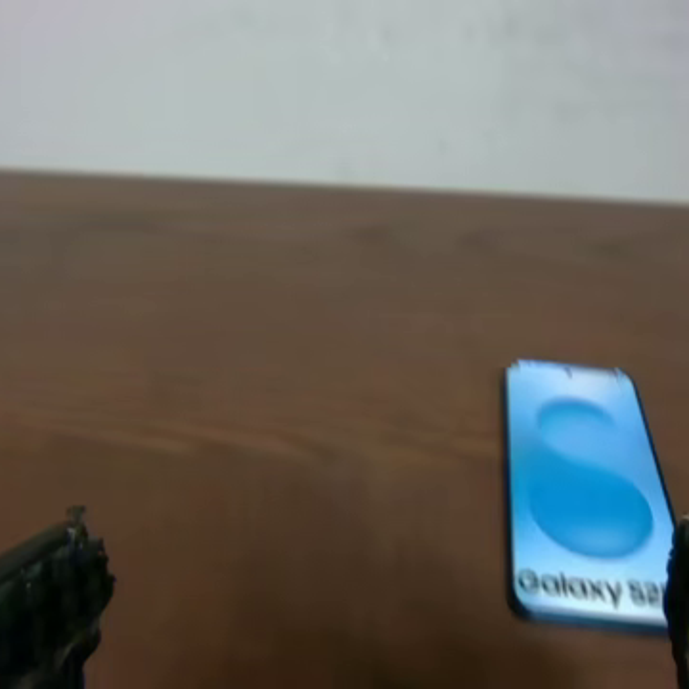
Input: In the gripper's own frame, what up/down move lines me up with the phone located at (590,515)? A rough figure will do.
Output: Down 12 centimeters.
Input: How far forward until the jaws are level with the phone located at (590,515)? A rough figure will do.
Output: 14 centimeters.
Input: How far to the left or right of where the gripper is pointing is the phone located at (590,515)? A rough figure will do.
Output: Right 9 centimeters.
